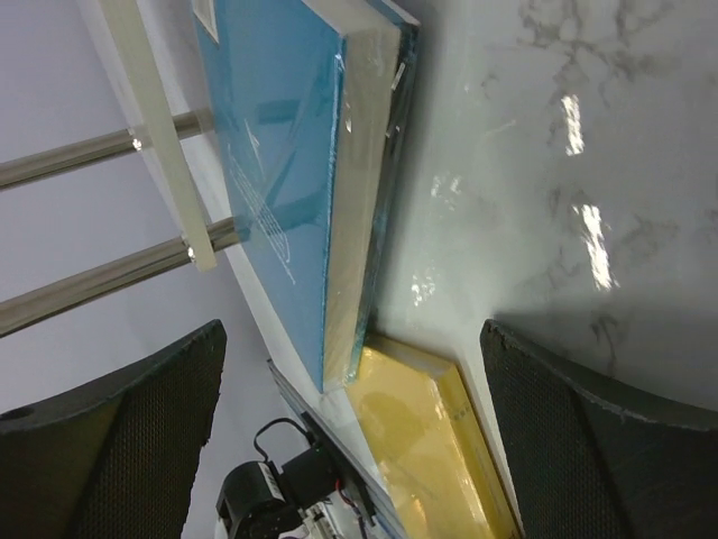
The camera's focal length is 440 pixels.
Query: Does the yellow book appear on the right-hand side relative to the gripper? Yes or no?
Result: yes
